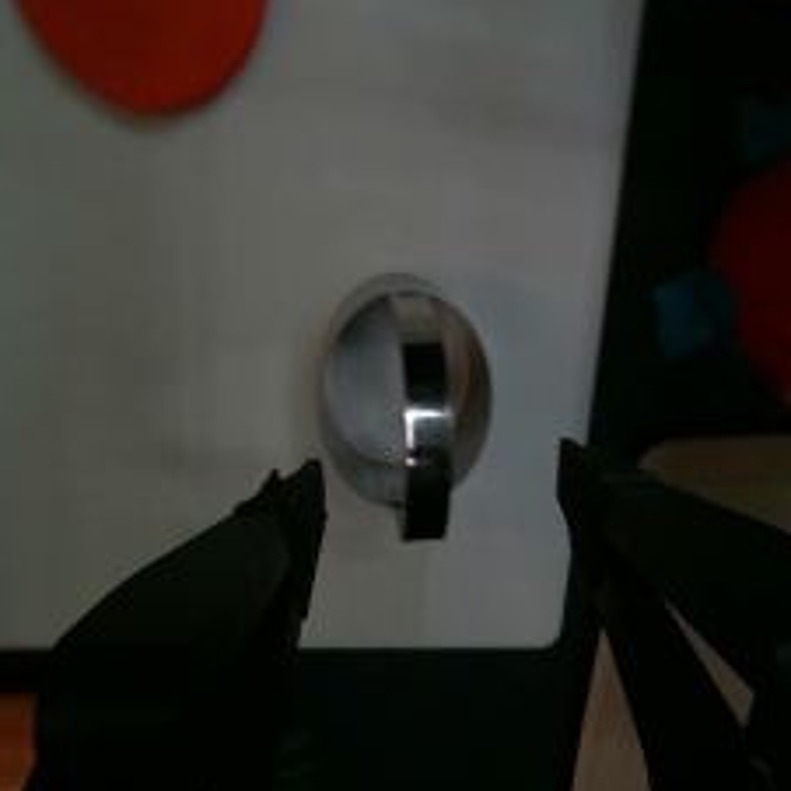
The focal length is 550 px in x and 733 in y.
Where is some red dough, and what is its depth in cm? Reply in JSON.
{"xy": [141, 19], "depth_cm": 18.0}
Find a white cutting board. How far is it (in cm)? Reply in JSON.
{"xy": [176, 355], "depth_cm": 20.6}
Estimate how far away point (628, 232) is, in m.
0.219
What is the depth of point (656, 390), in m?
0.234
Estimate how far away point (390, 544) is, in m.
0.232
